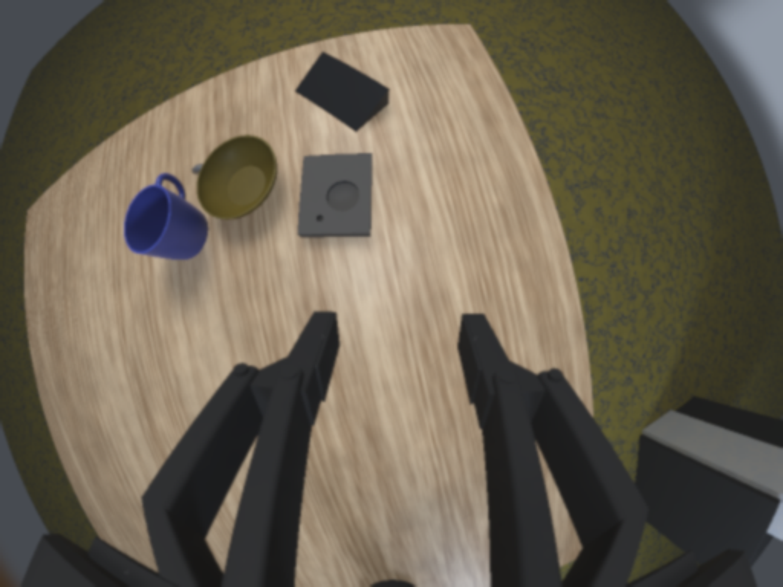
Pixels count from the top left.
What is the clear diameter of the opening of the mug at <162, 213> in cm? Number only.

7.8

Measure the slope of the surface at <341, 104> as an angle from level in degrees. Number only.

27

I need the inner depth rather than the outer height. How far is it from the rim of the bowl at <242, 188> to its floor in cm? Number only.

3.7

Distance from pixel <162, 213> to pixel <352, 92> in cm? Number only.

30.5

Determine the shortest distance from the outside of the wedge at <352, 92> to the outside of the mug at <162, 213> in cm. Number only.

20.7

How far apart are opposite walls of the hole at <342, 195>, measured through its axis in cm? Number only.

3.9

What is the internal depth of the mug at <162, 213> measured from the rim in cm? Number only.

8.7

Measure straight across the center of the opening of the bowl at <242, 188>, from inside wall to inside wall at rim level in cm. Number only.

10.9

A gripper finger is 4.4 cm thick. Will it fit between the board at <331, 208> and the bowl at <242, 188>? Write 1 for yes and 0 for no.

0

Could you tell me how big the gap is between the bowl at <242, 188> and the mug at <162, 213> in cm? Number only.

1.2

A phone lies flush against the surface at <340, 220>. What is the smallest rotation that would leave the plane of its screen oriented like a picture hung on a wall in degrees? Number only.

90

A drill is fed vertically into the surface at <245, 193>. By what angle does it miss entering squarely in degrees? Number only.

0

